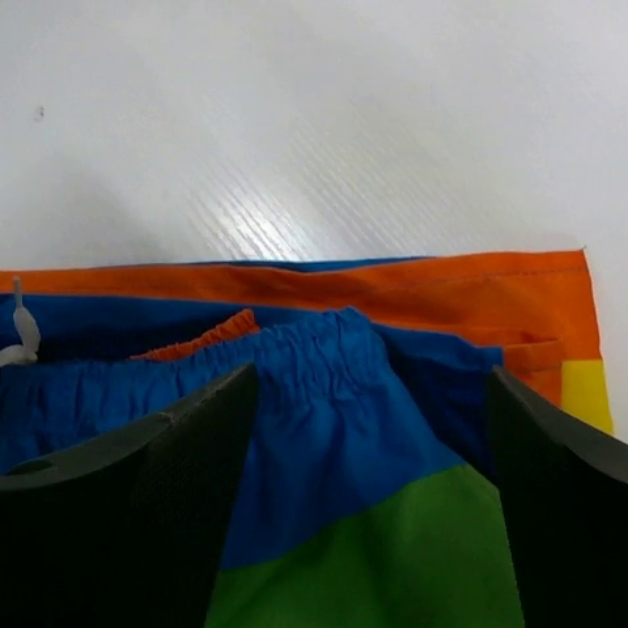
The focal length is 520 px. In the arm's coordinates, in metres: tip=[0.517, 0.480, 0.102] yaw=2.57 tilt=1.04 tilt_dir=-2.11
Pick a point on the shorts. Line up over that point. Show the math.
Shorts: pixel (339, 432)
Where the gripper would land: (378, 380)
Error right in the picture ≈ -0.013 m
Error up in the picture ≈ -0.018 m
Picture right, in the arm's axes = (cos(yaw), sin(yaw)) = (cos(2.57), sin(2.57)) = (-0.841, 0.541)
Picture up, in the arm's axes = (-sin(yaw), cos(yaw)) = (-0.541, -0.841)
Move = error right × picture right + error up × picture up = -0.013 × (-0.841, 0.541) + (-0.018) × (-0.541, -0.841) = (0.021, 0.008) m
Target = tip + move = (0.517, 0.480) + (0.021, 0.008) = (0.538, 0.488) m
Distance to move = √(0.021² + 0.008²) = 0.022 m
Already lined up (within 0.02 m)? 0.022 ≥ 0.02, so no
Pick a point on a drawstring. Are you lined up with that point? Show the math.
Drawstring: pixel (28, 349)
Where the gripper would land: (378, 380)
Error right in the picture ≈ -0.134 m
Error up in the picture ≈ 0.011 m
Picture right, in the arm's axes = (cos(yaw), sin(yaw)) = (cos(2.57), sin(2.57)) = (-0.841, 0.541)
Picture up, in the arm's axes = (-sin(yaw), cos(yaw)) = (-0.541, -0.841)
Move = error right × picture right + error up × picture up = -0.134 × (-0.841, 0.541) + 0.011 × (-0.541, -0.841) = (0.107, -0.082) m
Target = tip + move = (0.517, 0.480) + (0.107, -0.082) = (0.624, 0.398) m
Distance to move = √(0.107² + (-0.082)²) = 0.135 m
Lined up (within 0.02 m)? 0.135 ≥ 0.02, so no
